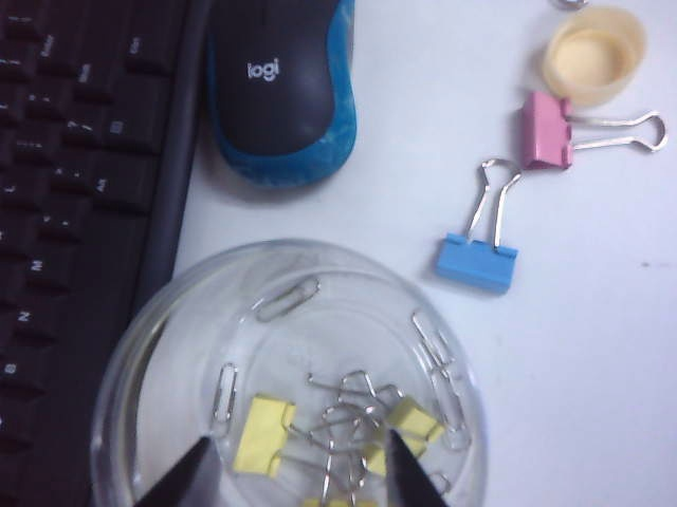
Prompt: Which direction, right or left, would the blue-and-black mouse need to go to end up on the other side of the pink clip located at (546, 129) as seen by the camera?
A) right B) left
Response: A

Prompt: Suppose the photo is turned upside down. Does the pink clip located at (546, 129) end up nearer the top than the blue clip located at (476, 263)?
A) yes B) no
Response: B

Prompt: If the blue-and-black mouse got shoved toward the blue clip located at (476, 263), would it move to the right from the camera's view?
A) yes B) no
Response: A

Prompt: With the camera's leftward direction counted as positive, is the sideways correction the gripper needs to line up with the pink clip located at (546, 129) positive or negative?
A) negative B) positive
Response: A

